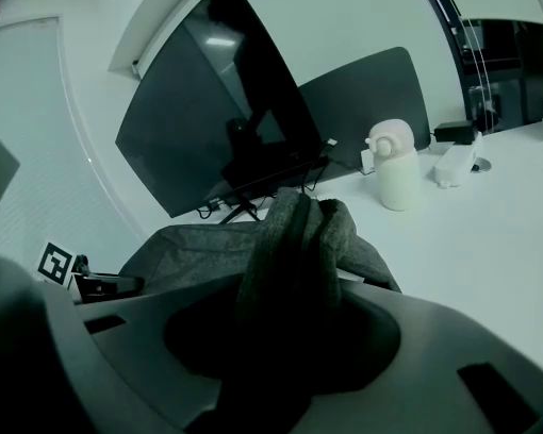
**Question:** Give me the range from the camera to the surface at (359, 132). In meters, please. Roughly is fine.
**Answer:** 0.30 meters

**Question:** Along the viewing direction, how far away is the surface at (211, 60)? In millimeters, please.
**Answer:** 186 millimeters

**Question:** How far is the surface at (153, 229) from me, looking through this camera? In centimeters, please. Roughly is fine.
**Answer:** 70 centimeters

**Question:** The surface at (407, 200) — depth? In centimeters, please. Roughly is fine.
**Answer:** 19 centimeters

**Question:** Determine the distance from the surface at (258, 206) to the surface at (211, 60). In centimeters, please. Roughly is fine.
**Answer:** 38 centimeters

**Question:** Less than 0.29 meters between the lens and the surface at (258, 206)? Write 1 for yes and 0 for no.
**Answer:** 0

